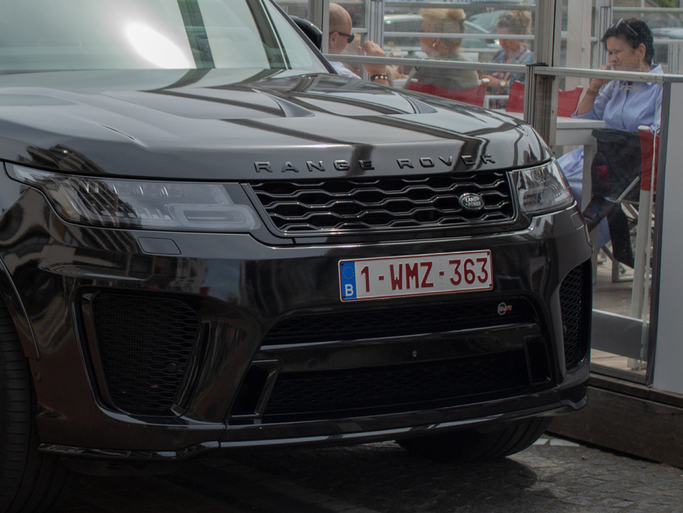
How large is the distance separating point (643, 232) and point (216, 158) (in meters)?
2.44

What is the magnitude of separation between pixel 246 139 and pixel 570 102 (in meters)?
2.57

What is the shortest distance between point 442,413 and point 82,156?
128 cm

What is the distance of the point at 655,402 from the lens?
6472 millimetres

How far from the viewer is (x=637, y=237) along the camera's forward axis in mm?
6731

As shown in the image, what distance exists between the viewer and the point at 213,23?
628cm

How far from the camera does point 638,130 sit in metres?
6.75

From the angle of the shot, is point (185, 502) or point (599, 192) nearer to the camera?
point (185, 502)

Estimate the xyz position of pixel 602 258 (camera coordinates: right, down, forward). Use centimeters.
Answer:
(103, 1, 695)

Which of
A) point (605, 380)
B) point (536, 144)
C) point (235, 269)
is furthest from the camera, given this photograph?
point (605, 380)

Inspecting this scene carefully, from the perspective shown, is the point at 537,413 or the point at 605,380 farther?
the point at 605,380

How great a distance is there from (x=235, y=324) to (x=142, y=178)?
1.56 feet

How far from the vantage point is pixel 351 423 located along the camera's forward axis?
4940 millimetres

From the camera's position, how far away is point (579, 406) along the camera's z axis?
5467mm

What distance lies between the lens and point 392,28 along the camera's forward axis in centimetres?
825

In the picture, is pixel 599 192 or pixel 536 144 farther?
pixel 599 192

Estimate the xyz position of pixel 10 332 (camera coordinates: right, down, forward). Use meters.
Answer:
(-0.94, 0.21, 4.89)

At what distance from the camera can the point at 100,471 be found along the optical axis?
4.86 m

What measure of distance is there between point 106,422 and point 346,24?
13.4 ft

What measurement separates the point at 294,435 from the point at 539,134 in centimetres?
271

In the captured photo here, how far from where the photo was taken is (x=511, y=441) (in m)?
6.03

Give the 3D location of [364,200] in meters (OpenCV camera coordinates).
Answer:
(0.06, -0.16, 4.91)

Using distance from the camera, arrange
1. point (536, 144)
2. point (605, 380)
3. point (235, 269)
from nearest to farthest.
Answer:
point (235, 269), point (536, 144), point (605, 380)
